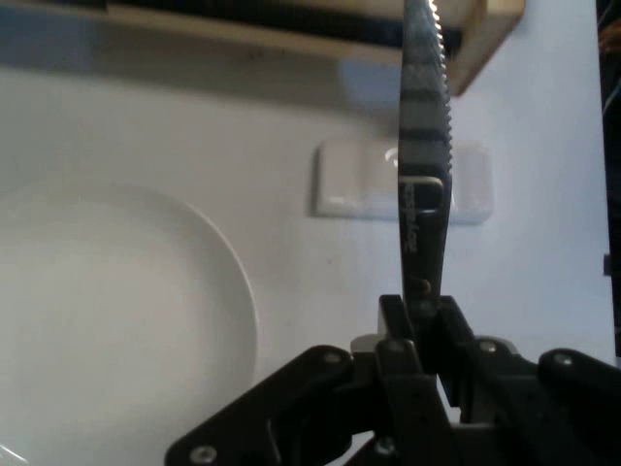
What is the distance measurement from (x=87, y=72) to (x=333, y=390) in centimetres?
29.6

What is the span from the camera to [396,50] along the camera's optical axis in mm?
304

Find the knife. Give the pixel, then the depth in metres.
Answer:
(423, 135), 0.168 metres

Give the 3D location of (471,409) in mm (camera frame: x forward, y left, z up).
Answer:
(136, -37, -41)

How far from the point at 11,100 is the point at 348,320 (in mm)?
238

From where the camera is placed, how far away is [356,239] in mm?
344

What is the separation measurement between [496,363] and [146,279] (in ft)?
0.790

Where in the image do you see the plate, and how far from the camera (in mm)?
(115,319), 328 mm

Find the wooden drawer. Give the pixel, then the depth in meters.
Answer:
(484, 38), 0.270 meters

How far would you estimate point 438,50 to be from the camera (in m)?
0.165

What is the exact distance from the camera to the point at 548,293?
1.124 feet

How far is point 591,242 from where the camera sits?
1.142 ft

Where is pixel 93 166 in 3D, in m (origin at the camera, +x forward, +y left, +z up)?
(0.346, 0.127, 0.039)

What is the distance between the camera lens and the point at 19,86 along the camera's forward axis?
0.352 m

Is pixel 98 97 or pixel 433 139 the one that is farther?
pixel 98 97

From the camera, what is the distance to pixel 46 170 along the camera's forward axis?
1.130 feet

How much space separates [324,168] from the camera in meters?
0.335

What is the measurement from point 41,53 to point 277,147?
0.153 meters

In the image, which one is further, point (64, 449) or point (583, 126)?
point (583, 126)

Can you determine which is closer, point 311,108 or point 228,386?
point 228,386
